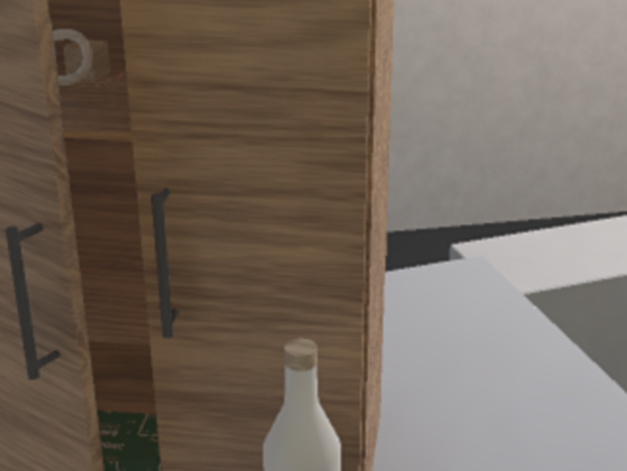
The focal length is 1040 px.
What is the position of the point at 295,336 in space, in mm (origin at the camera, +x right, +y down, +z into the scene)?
(-18, 103, 1054)

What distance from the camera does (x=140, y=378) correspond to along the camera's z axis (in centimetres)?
139.9

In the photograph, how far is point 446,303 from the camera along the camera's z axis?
163.1cm

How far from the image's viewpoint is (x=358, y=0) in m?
0.893

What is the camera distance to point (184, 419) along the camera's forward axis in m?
1.121

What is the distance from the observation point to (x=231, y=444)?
1.127m

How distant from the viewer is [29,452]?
1097 mm

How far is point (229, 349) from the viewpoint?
1073 millimetres

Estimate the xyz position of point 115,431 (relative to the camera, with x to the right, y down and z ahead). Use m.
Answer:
(-0.241, 0.238, 1.270)

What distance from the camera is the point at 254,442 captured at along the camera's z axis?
1.122 m

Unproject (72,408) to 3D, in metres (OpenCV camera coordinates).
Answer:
(-0.233, 0.167, 1.013)

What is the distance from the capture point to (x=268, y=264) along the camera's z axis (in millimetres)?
1021
